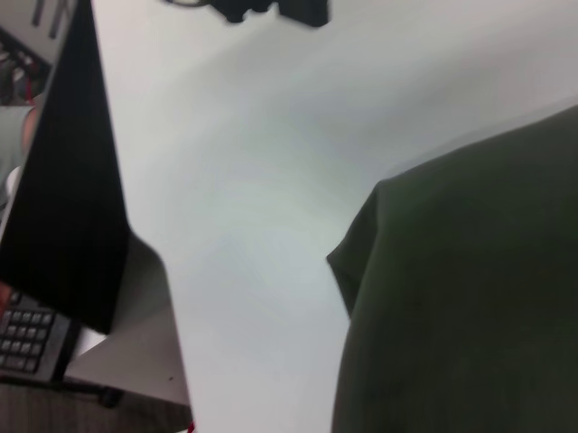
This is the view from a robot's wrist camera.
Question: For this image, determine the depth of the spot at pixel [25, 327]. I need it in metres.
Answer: approx. 0.687 m

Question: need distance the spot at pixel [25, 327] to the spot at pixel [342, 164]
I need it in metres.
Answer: approx. 0.514 m

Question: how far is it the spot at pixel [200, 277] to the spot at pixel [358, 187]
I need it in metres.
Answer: approx. 0.126 m

